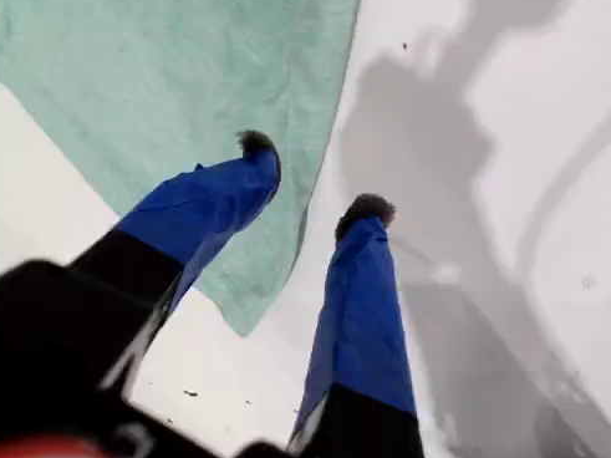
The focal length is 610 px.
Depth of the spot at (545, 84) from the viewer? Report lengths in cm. It's 27.1 cm away.
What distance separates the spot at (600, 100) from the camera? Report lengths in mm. Somewhere near 262 mm.
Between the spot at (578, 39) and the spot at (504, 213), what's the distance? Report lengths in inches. That's roughly 3.2 in.
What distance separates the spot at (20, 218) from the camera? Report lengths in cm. Roughly 45.4 cm from the viewpoint.
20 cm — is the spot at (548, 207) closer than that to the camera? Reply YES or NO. NO
